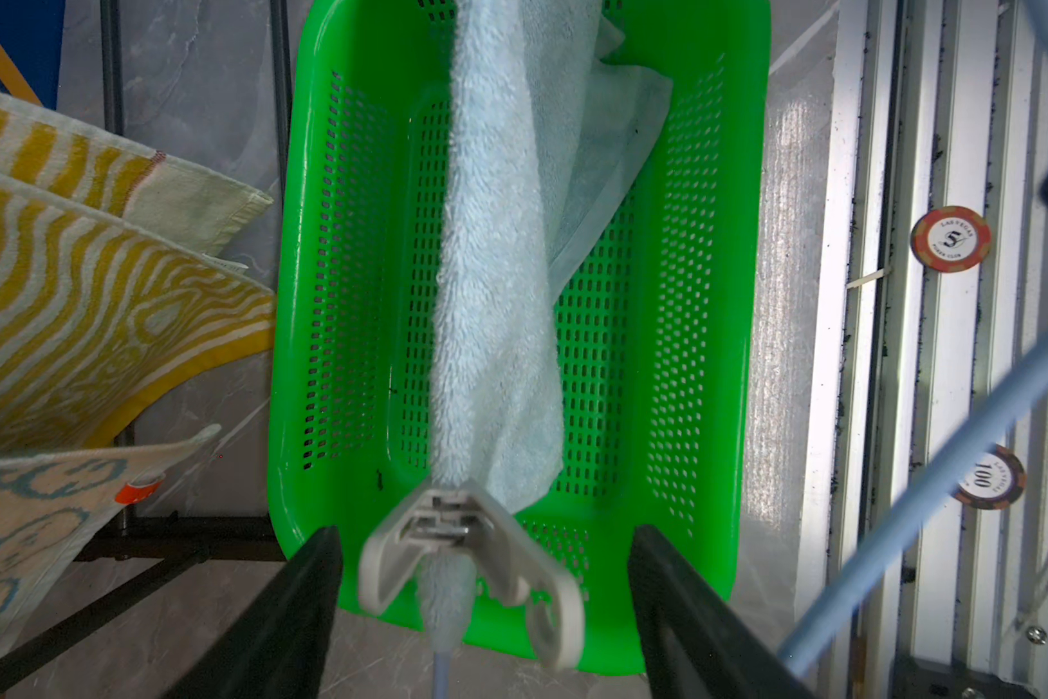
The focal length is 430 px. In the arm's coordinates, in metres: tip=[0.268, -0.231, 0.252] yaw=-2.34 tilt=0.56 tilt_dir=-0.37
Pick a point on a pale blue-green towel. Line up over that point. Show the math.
Pale blue-green towel: at (500, 262)
Going straight down, the gripper lands at: (565, 391)
Offset right in the picture ≈ -0.002 m
Offset up in the picture ≈ 0.062 m
Picture right, in the arm's axes = (cos(yaw), sin(yaw)) = (cos(-2.34), sin(-2.34)) = (-0.696, -0.718)
Picture up, in the arm's axes = (-sin(yaw), cos(yaw)) = (0.718, -0.696)
Move = offset right × picture right + offset up × picture up = -0.002 × (-0.696, -0.718) + 0.062 × (0.718, -0.696) = (0.046, -0.042) m
New position = tip + move = (0.268, -0.231) + (0.046, -0.042) = (0.314, -0.273) m
Distance to move = √(0.046² + (-0.042)²) = 0.062 m
Already lined up (within 0.02 m)? 0.062 ≥ 0.02, so no
